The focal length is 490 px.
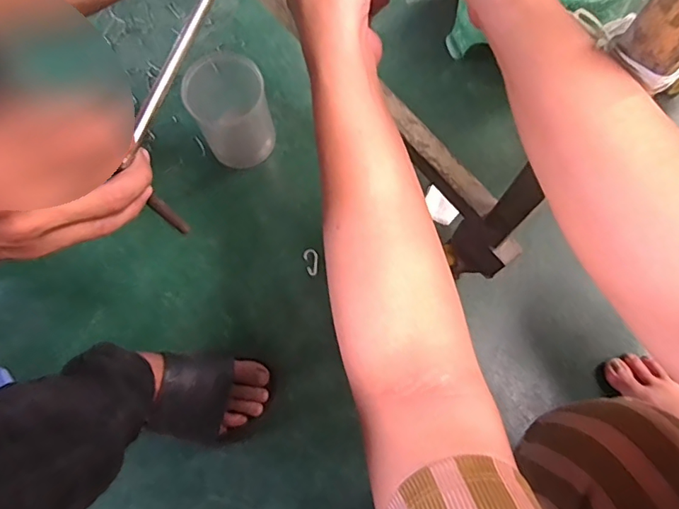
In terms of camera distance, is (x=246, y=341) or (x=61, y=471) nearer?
(x=61, y=471)

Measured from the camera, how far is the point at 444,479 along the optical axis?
222mm

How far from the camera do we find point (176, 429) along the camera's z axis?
1.877ft

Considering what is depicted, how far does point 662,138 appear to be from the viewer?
0.251 meters

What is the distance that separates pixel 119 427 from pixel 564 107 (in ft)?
1.226

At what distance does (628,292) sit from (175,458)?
55.5 centimetres

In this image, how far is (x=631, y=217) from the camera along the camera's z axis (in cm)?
24.8

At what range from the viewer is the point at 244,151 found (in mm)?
689

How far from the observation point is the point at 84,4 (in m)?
0.387

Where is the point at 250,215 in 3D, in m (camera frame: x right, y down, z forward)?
(-0.129, -0.057, 0.707)

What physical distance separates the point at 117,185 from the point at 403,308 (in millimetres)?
172

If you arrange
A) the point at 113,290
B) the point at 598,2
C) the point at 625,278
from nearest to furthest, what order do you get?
the point at 625,278, the point at 598,2, the point at 113,290

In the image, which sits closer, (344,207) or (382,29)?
(344,207)

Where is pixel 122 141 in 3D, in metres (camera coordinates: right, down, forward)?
(-0.125, -0.065, 0.279)

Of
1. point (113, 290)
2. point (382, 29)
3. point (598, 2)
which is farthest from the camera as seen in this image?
point (382, 29)

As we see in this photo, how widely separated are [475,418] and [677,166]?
16.2 centimetres

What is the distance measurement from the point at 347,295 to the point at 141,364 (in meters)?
0.334

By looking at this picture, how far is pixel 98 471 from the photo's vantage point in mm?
319

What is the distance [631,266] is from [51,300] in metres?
0.716

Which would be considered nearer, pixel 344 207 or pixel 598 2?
pixel 344 207

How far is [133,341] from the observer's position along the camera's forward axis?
651mm

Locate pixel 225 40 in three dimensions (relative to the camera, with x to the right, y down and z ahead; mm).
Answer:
(-183, -342, 781)

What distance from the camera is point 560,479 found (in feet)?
1.041
